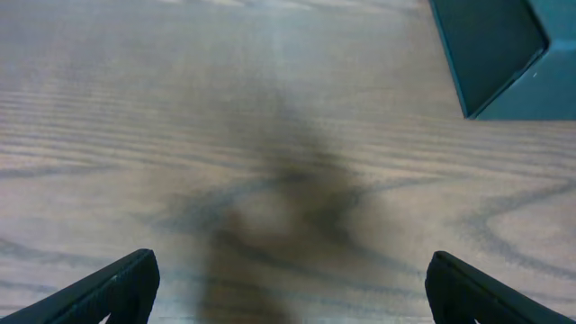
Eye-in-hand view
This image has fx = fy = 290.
* **the container at pixel (499, 45) sideways distance from gripper:** Right by 15 cm.
* **the container at pixel (499, 45) depth along approach from the fingertips:** 16 cm.
